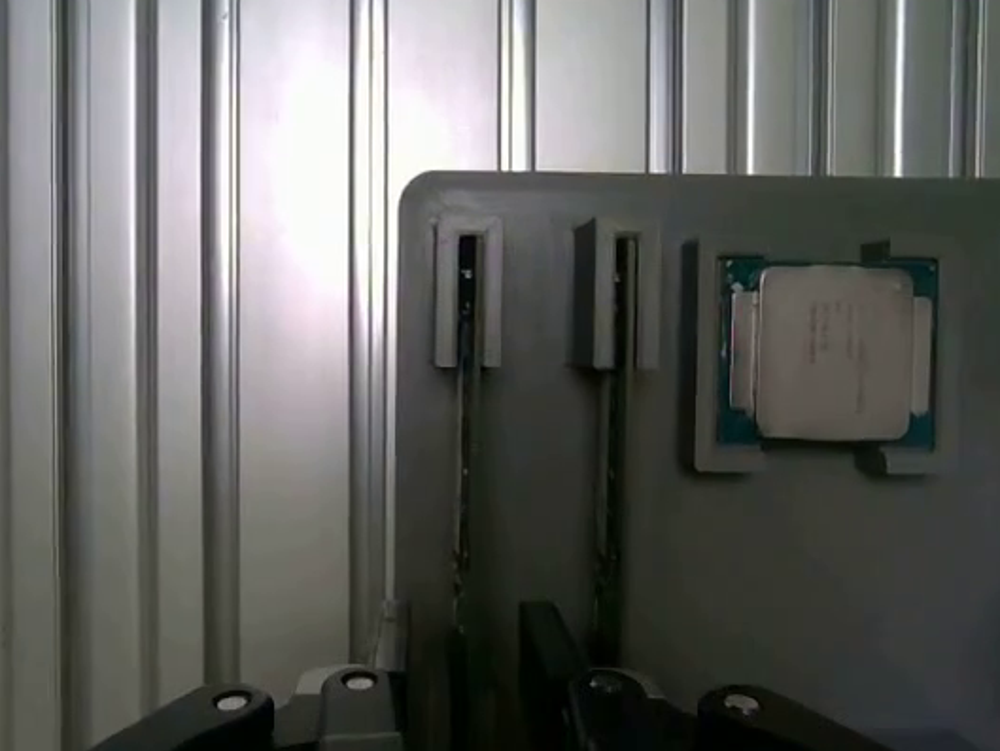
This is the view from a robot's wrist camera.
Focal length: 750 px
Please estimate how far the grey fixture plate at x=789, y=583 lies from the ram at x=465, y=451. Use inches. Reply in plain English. A straight line from the grey fixture plate at x=789, y=583 to the ram at x=465, y=451 would be 3.6 inches long.
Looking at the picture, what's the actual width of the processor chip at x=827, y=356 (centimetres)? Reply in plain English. Measured across, the processor chip at x=827, y=356 comes to 3.8 centimetres.
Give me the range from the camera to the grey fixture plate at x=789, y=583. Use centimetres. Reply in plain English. The depth of the grey fixture plate at x=789, y=583 is 19.3 centimetres.
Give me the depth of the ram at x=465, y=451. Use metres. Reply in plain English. The distance from the camera to the ram at x=465, y=451 is 0.191 metres.
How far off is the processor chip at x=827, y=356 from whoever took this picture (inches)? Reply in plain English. The estimated depth of the processor chip at x=827, y=356 from the camera is 7.0 inches.
